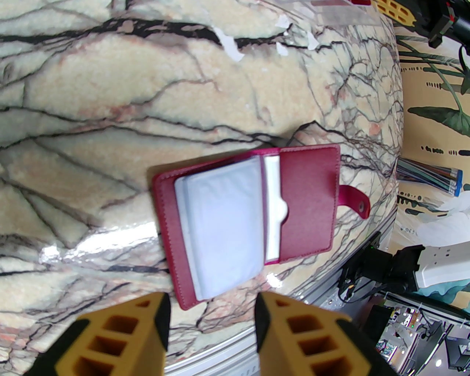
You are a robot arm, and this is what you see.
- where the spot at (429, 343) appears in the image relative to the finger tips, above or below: below
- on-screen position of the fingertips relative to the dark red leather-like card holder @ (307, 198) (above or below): below
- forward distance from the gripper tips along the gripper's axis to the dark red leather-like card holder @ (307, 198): 10 cm
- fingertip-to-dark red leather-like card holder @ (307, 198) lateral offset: right: 9 cm
